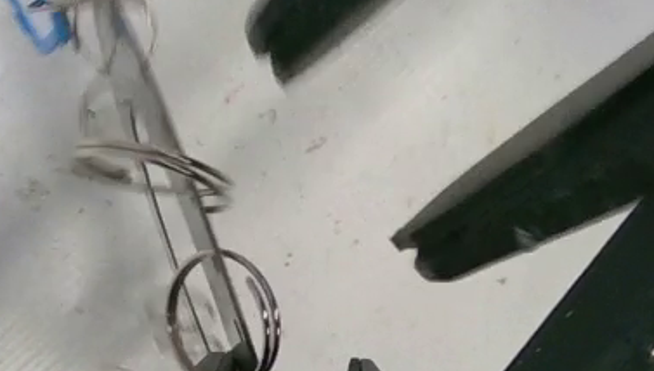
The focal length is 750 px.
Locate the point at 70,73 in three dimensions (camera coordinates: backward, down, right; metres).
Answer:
(-0.264, -0.038, -0.088)

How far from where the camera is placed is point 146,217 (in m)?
0.277

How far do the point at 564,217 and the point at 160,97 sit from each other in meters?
0.218

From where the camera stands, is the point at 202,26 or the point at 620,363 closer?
the point at 202,26

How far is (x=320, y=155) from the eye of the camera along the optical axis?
0.317 m

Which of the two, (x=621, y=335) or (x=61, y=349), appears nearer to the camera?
(x=61, y=349)

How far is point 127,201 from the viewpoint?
10.77 inches

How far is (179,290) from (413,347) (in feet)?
0.403

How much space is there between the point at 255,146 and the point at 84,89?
0.226 ft

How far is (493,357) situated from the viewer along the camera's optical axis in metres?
0.371

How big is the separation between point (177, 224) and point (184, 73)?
0.056 meters

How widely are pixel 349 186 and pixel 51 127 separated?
124mm

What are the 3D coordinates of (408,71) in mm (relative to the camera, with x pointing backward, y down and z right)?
(-341, -49, 36)

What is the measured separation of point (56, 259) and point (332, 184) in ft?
0.382

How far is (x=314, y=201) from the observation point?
316 mm

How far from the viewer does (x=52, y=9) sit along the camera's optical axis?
0.854 feet

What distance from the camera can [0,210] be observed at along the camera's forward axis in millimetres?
251

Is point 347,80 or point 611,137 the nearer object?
point 611,137

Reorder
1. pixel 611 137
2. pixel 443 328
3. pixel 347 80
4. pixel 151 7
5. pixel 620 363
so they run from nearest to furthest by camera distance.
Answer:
pixel 611 137 < pixel 151 7 < pixel 347 80 < pixel 443 328 < pixel 620 363

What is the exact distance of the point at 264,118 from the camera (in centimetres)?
30.3

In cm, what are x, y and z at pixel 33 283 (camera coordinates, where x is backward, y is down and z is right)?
(-25.6, 3.4, -10.2)

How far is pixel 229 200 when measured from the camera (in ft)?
0.967

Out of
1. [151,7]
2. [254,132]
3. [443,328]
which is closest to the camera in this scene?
[151,7]
